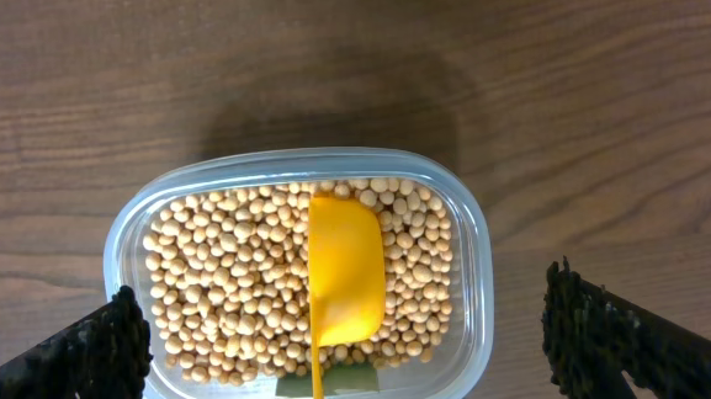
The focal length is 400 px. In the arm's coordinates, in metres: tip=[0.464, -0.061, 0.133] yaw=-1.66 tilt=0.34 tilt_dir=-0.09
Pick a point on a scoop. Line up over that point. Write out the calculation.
Scoop: pixel (345, 243)
Going straight down, the gripper lands at: (333, 245)
Gap right in the picture ≈ 0.005 m
Gap up in the picture ≈ 0.000 m
Picture right, in the arm's axes = (cos(yaw), sin(yaw)) = (cos(-1.66), sin(-1.66)) = (-0.089, -0.996)
Picture up, in the arm's axes = (-sin(yaw), cos(yaw)) = (0.996, -0.089)
Move = gap right * picture right + gap up * picture up = 0.005 * (-0.089, -0.996) + 0.000 * (0.996, -0.089) = (0.000, -0.005) m
Target = tip + move = (0.464, -0.061) + (0.000, -0.005) = (0.464, -0.066) m
Length of the move = sqrt(0.000^2 + (-0.005)^2) = 0.005 m
Lined up to begin with (within 0.02 m)? 0.005 < 0.02, so yes
